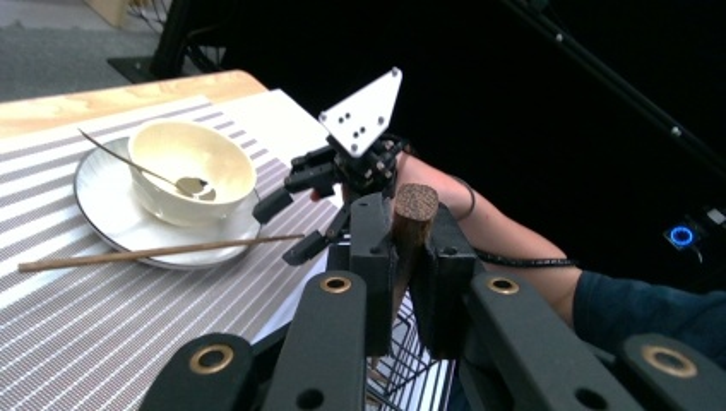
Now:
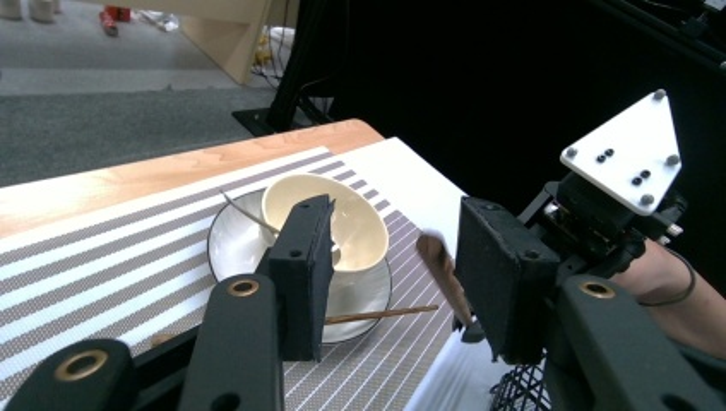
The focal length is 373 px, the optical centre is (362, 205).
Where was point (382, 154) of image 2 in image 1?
[263, 105]
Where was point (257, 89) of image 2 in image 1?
[137, 34]
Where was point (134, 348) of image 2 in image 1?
[0, 280]
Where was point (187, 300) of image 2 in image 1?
[58, 237]
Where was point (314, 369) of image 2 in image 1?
[192, 287]
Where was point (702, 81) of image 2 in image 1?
[545, 49]
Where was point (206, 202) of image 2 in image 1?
[71, 148]
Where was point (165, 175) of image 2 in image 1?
[19, 121]
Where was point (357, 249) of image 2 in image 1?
[230, 188]
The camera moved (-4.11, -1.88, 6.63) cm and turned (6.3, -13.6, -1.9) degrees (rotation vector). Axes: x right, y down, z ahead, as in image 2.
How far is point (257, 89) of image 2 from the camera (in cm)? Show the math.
Same point in image 1: (137, 34)
Lens distortion: small
With the camera's turn undone = (137, 34) rotated by (-6.3, 13.6, 1.9) degrees = (255, 91)
Shift in x = 255 - 257 = -2 px, too small to triangulate
Depth ≈ 199.8 cm
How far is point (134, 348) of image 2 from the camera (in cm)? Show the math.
Same point in image 1: (0, 280)
Lens distortion: small
With the camera's turn undone = (0, 280) rotated by (-6.3, 13.6, 1.9) degrees = (134, 298)
Shift in y = 298 - 348 = -50 px
Pixels from centre = 298 - 205 = 93 px
Depth = (focal length · move down - pixels from centre · move ahead) / shift = (373 · (-1.88) - 93 · 6.63) / (-50) = (-701.24 - 616.59) / (-50) = -1317.83 / (-50) = 26.4 cm
